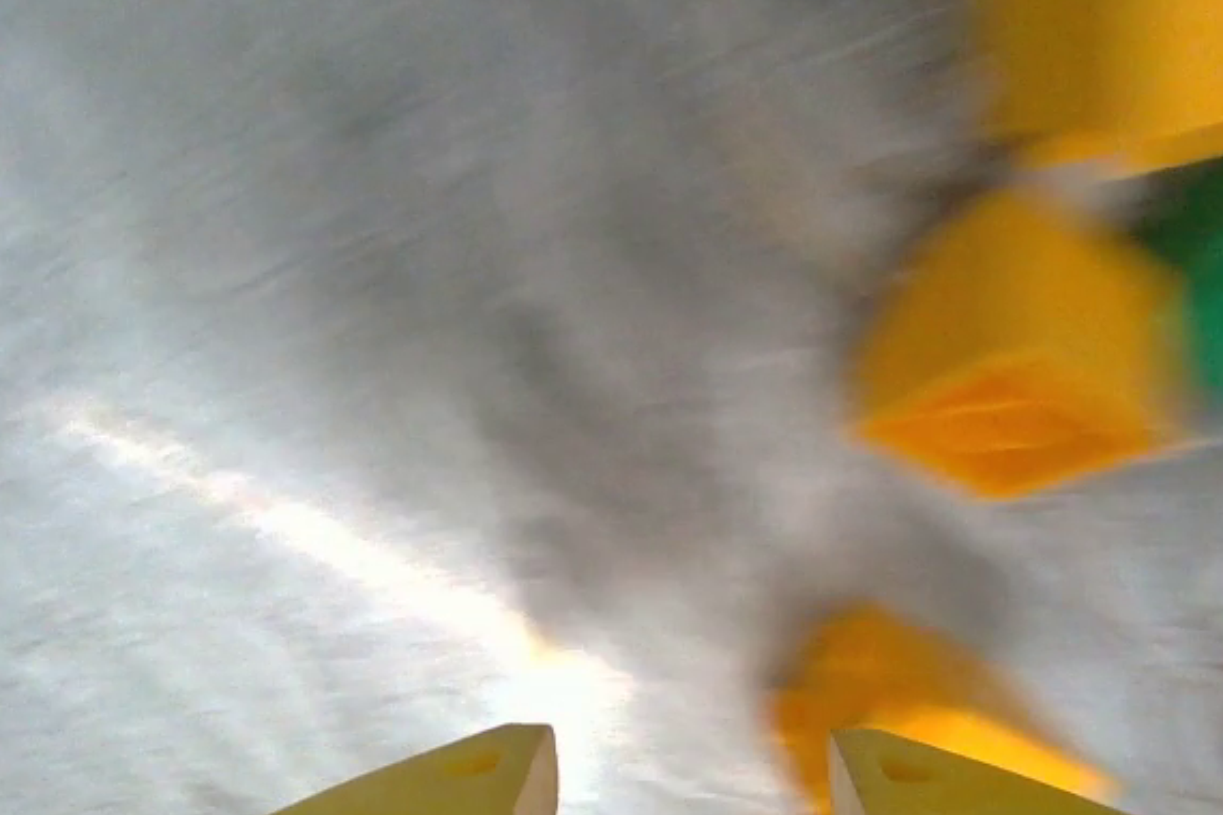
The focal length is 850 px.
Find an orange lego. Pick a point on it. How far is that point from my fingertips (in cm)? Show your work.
Where the fingertips would meet: at (689, 772), depth: about 9.3 cm
Orange lego: at (1022, 367), depth: about 10.6 cm
Ahead = object depth - fingertip depth = 10.6 - 9.3 = 1.3 cm
Right of the fingertips: about 4.2 cm
Down from the fingertips: about -4.6 cm
Straight-line distance = sqrt(ahead^2 + right^2 + down^2) = sqrt(1.3^2 + 4.2^2 + (-4.6)^2) = 6.4 cm
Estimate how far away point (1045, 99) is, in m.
0.11
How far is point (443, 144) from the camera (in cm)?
10.8
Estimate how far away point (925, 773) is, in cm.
7.7
